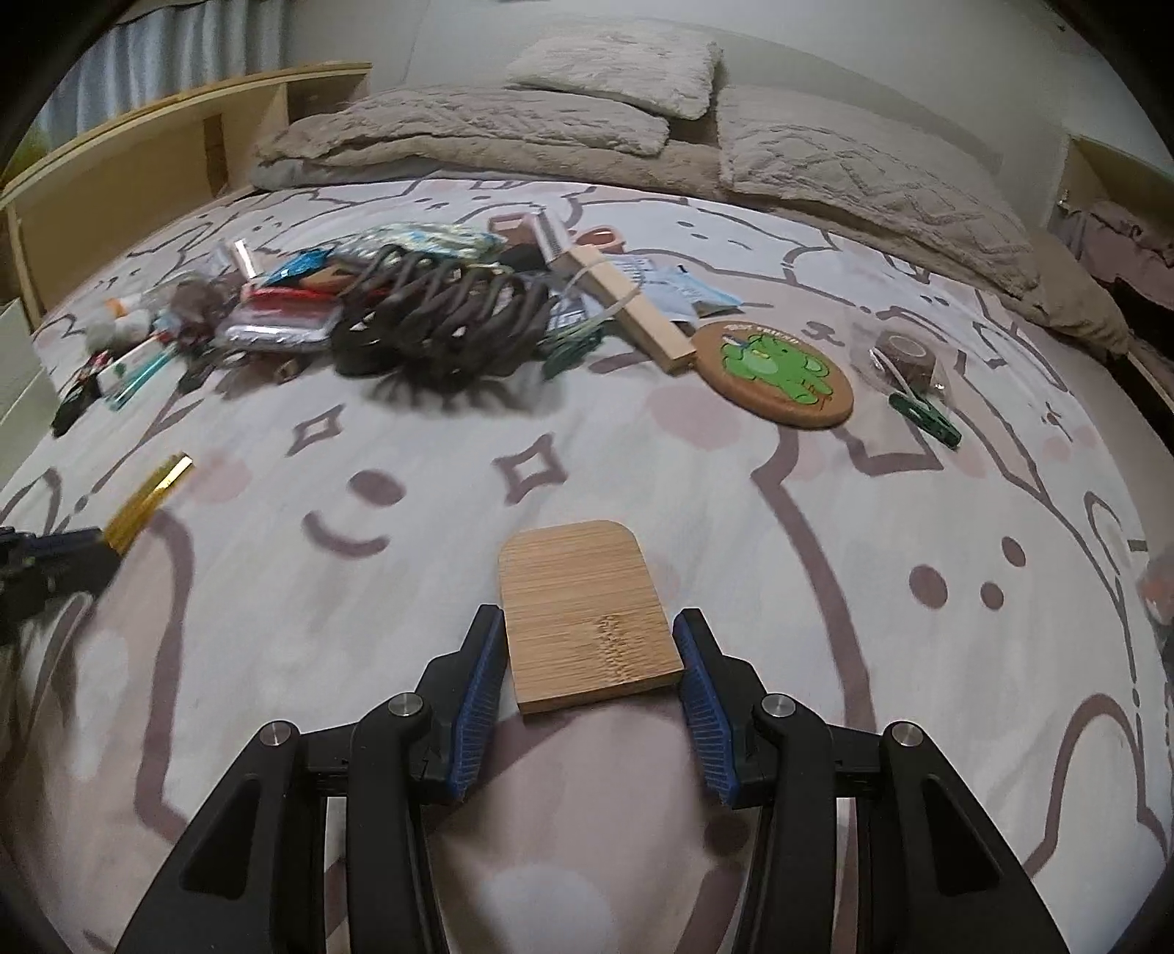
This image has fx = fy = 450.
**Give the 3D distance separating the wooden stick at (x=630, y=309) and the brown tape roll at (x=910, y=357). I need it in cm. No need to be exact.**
19 cm.

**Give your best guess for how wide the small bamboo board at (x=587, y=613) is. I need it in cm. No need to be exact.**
4 cm.

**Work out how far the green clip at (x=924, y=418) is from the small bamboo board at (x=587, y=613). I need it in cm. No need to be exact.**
23 cm.

